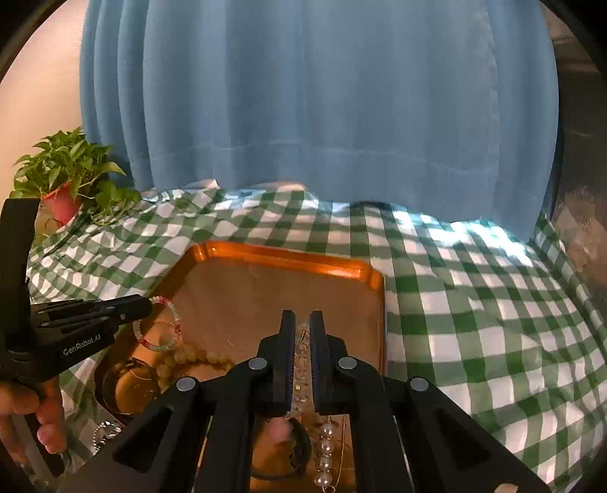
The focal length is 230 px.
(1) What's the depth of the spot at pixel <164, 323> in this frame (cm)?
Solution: 21.2 cm
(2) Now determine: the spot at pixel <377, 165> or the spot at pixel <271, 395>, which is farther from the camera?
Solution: the spot at pixel <377, 165>
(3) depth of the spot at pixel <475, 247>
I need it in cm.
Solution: 32.2 cm
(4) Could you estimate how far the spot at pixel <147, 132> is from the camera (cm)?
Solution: 39.7 cm
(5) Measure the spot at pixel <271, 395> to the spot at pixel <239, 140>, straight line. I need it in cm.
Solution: 44.6 cm
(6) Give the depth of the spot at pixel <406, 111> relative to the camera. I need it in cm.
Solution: 27.4 cm
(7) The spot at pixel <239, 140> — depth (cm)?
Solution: 39.9 cm
